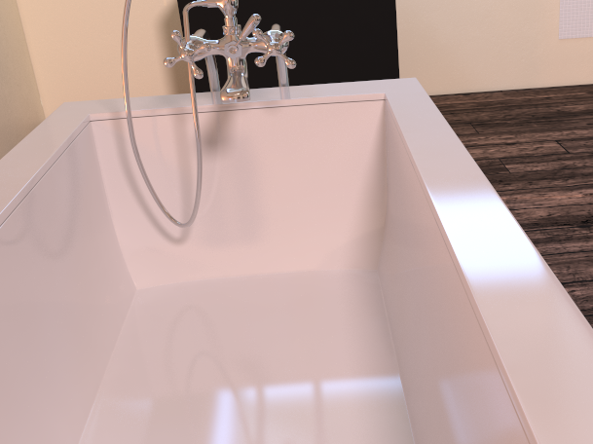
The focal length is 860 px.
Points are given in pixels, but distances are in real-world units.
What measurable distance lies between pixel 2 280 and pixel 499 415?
0.76 m

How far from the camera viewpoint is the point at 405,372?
1430mm

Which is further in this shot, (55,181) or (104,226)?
(104,226)

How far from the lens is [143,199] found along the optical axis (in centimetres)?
191

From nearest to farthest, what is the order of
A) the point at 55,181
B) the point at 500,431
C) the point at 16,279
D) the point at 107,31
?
the point at 500,431 < the point at 16,279 < the point at 55,181 < the point at 107,31

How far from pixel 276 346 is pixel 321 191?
431mm

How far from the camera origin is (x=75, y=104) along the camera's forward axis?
6.47 ft

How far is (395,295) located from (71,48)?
3.53 meters

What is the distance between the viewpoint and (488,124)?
4129 mm

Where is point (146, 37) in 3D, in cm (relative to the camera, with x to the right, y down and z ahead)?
(-79, -97, 470)

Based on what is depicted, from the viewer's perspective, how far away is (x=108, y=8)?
4.64 metres

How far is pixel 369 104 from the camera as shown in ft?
6.10

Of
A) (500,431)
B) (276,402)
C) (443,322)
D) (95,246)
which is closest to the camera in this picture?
(500,431)

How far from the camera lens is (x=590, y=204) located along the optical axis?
9.75 feet

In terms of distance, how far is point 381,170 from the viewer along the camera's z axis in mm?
1885

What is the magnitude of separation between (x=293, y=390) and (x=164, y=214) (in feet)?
2.03

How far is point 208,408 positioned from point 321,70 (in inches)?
95.5

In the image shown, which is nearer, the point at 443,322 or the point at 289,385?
the point at 443,322

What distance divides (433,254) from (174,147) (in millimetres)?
853

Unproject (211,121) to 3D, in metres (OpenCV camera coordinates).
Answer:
(-0.18, -0.21, 1.88)

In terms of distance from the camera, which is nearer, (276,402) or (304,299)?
(276,402)

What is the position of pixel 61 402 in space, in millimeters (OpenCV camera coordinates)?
(-365, 283, 1372)

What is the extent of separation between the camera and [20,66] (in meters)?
4.56
